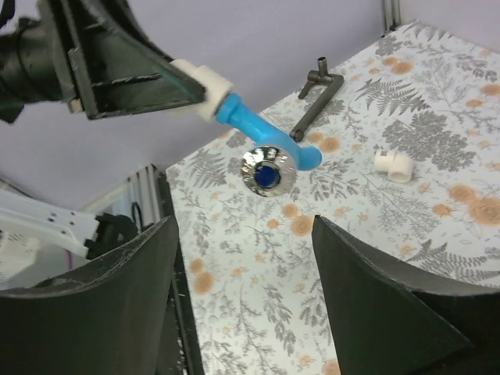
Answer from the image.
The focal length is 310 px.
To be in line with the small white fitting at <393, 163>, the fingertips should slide 9.2in right.
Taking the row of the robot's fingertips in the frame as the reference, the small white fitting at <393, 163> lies above it.
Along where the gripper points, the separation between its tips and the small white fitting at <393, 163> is 9.9in.
